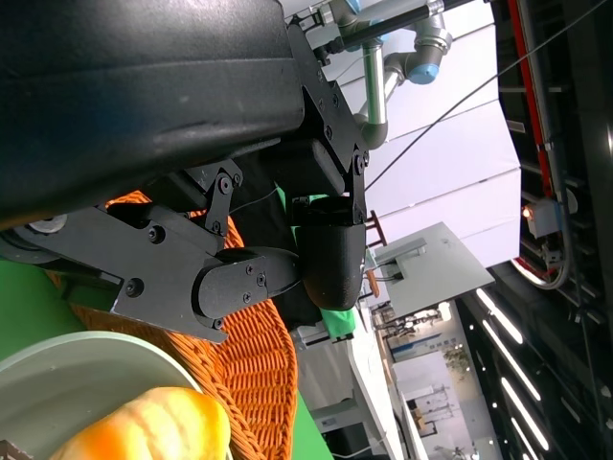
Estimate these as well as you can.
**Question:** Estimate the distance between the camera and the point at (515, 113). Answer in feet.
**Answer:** 14.7

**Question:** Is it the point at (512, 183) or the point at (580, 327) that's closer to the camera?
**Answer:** point at (512, 183)

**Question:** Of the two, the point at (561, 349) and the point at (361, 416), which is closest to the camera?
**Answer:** point at (361, 416)

